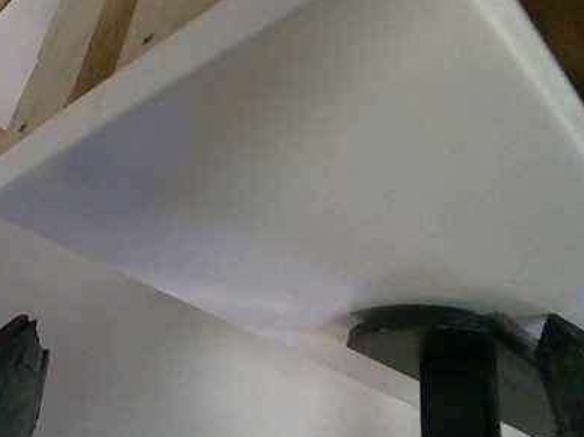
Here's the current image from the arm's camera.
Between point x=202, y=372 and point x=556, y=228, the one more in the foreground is point x=556, y=228.
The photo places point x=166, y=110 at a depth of 6.5 centimetres.
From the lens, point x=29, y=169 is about 7.7 centimetres away.
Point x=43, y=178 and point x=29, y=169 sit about 0.2 centimetres from each other.
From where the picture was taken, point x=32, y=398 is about 9.1 centimetres away.
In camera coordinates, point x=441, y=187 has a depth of 7.2 centimetres.
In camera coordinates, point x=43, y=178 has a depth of 7.8 centimetres.
